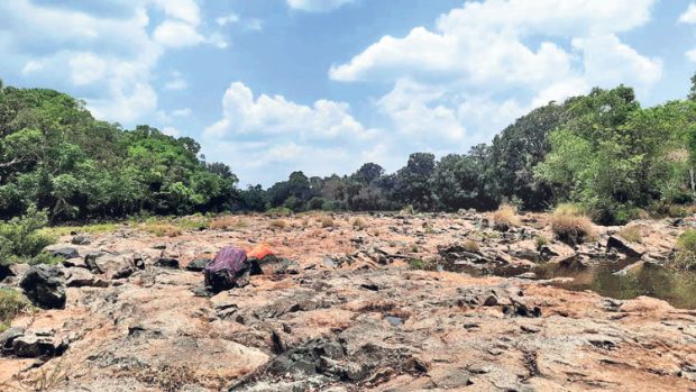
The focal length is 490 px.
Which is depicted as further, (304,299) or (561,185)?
(561,185)

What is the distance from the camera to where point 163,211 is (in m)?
49.1

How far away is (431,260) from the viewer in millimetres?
20562

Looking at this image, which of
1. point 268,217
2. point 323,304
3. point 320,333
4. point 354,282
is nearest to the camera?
point 320,333

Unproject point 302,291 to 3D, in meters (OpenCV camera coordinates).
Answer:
(-1.21, 2.53, 13.14)

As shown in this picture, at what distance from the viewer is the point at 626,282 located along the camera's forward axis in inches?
588

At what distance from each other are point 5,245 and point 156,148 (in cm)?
4323

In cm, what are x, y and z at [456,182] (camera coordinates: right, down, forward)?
(1514, -188, 6919)

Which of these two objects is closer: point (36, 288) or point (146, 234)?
point (36, 288)

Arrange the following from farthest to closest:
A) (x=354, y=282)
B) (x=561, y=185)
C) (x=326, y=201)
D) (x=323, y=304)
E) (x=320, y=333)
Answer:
1. (x=326, y=201)
2. (x=561, y=185)
3. (x=354, y=282)
4. (x=323, y=304)
5. (x=320, y=333)

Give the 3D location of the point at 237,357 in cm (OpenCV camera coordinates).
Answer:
(-186, 272, 834)

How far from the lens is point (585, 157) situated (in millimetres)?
36219

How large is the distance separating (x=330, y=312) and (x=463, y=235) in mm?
17515

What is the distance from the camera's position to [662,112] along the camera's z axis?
3319cm

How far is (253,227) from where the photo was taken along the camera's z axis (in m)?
31.9

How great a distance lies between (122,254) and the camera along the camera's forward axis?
1794 centimetres

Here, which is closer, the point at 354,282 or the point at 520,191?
the point at 354,282

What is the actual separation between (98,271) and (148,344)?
808cm

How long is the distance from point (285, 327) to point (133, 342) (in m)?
2.78

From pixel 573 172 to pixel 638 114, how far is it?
9296 mm

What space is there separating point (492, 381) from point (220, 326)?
19.0 feet

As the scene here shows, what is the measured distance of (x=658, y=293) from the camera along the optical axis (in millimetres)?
13141

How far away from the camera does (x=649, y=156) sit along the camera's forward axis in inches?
1257
